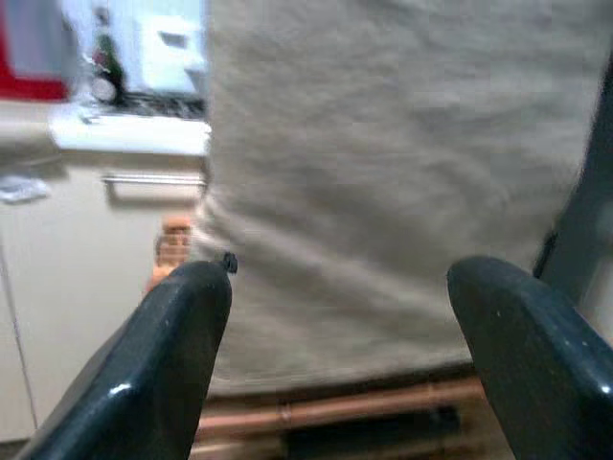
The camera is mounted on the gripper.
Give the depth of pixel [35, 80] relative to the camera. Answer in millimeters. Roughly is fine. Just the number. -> 885
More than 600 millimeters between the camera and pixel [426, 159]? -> No.
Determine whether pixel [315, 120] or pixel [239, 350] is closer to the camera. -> pixel [315, 120]
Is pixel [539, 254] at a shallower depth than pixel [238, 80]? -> No.
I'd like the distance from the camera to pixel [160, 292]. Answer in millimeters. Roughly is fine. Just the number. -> 75
